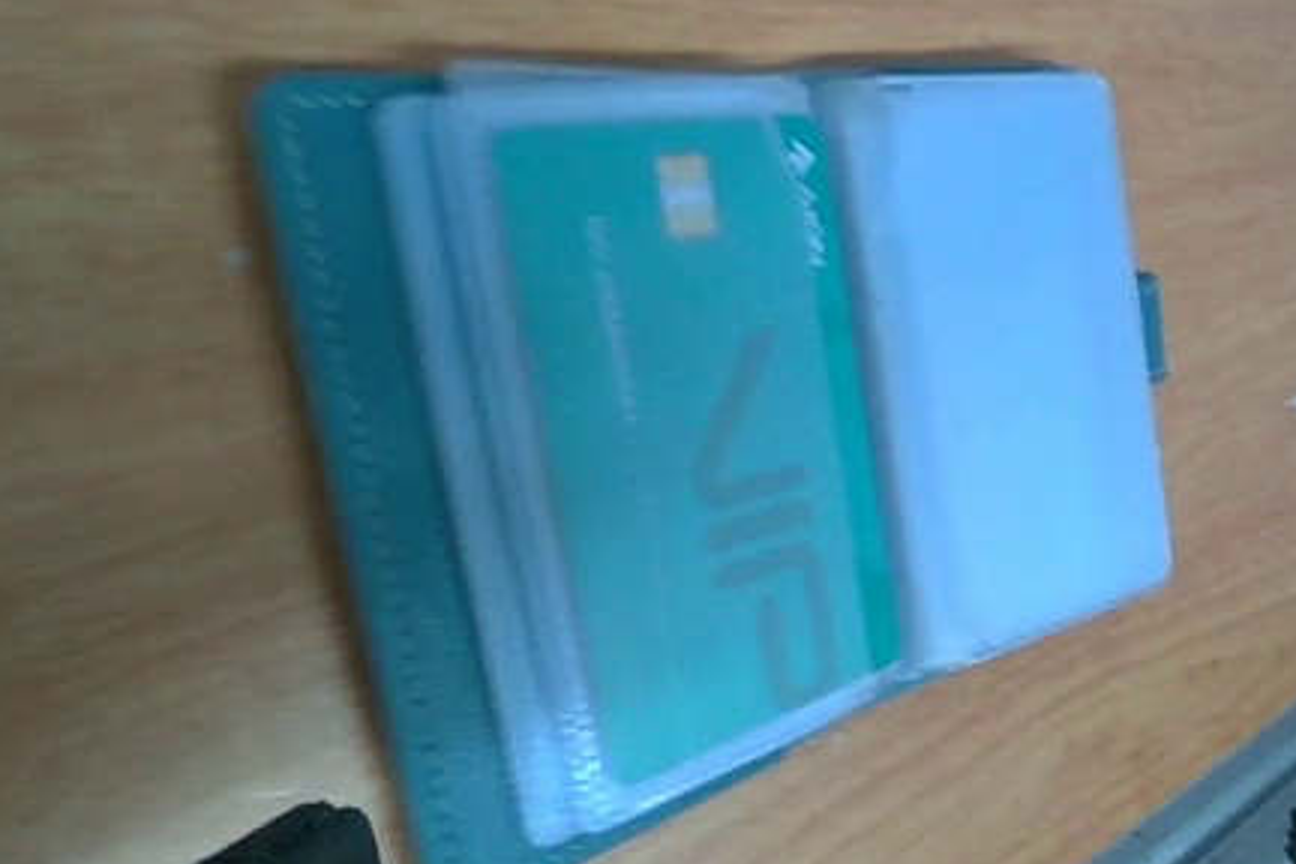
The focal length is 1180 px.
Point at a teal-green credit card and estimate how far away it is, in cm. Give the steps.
Pixel: (679, 274)
Edge pixels: (649, 120), (742, 750)
Size in the image = √((742 − 649)² + (750 − 120)²) = 637 px
Physical size ≈ 8.7 cm
Distance from the camera = focal length × physical size ÷ size in the image = 1180 × 8.7 ÷ 637 = 16.1 cm
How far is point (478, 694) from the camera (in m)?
0.146
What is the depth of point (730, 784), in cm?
17.2
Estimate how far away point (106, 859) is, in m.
0.126
